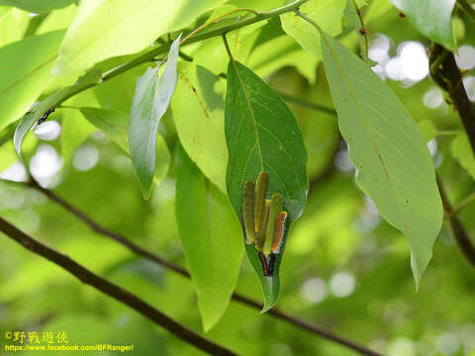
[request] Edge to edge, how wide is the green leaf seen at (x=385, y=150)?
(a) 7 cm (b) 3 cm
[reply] (b) 3 cm
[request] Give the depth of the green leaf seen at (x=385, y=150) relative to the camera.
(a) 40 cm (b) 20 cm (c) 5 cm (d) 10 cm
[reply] (a) 40 cm
